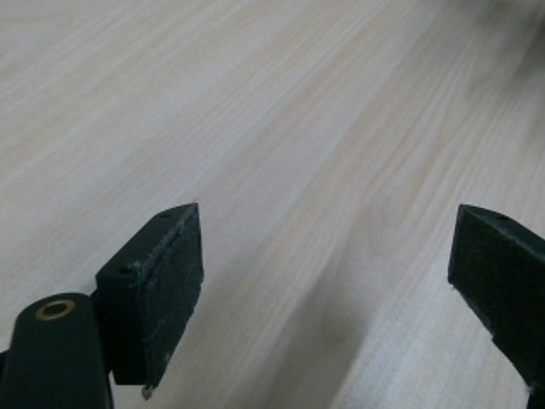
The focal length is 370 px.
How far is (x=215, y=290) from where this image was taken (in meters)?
0.120

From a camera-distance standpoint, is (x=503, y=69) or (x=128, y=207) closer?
(x=128, y=207)

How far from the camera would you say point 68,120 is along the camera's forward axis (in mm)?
141

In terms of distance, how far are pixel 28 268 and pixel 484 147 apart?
191 mm

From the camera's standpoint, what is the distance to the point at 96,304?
0.069 meters

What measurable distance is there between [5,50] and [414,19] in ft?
0.675

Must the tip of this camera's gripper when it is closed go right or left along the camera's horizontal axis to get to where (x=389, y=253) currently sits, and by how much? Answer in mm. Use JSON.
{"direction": "right", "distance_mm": 27}

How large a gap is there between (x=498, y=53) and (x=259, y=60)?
0.486 ft

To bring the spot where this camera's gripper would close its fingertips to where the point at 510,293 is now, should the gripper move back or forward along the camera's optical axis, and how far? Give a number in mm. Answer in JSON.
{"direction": "back", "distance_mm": 37}

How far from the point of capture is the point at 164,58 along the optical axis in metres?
0.164

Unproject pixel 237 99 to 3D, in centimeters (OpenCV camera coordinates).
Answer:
(-1.5, -4.5, 16.0)

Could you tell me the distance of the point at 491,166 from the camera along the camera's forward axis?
167 millimetres

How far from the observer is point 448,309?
0.130 meters

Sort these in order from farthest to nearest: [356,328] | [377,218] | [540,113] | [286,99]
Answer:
[540,113] → [286,99] → [377,218] → [356,328]

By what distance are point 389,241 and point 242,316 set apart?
0.062 m

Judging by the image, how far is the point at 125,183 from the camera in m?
0.133

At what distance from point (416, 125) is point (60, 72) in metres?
0.155

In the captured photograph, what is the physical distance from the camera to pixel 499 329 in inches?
3.04

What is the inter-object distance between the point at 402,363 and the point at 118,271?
0.314 feet

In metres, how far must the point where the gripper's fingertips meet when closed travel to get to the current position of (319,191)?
0.035

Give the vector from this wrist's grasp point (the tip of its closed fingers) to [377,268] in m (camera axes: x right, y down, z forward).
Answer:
(0.021, 0.017, 0.021)

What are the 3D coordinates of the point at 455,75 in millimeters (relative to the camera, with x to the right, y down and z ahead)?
(100, -70, 194)

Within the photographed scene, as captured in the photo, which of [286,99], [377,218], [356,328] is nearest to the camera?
[356,328]

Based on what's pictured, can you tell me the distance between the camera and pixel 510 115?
0.187 meters

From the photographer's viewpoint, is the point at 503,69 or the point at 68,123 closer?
the point at 68,123

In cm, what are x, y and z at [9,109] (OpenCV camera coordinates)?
(-9.6, -3.5, 13.9)
